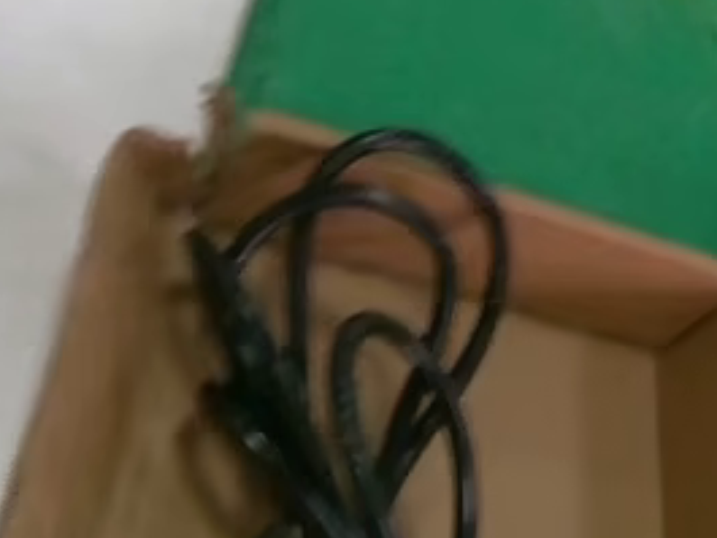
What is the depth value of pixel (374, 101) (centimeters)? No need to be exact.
38 cm

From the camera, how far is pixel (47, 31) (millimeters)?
355 mm

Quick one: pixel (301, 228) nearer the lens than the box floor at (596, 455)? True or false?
true

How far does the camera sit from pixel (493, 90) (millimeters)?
409 mm

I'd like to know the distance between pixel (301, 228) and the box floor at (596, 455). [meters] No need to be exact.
0.13 m

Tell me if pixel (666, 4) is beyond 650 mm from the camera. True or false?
false

